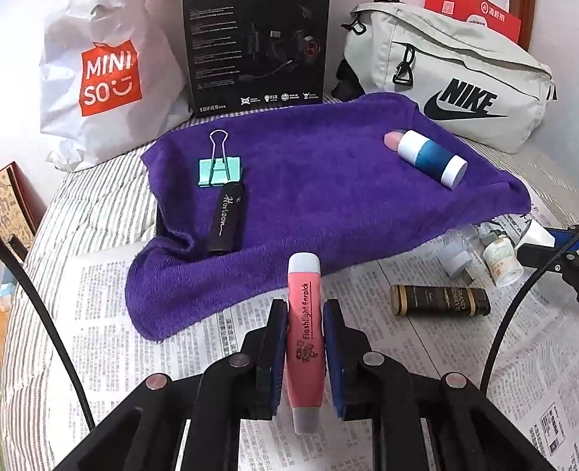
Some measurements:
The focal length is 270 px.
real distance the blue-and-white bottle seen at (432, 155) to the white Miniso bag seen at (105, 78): 0.38 m
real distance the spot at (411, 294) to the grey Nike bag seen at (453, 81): 0.33 m
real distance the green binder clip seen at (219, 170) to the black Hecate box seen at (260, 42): 0.22 m
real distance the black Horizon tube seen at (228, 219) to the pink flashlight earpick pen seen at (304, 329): 0.13 m
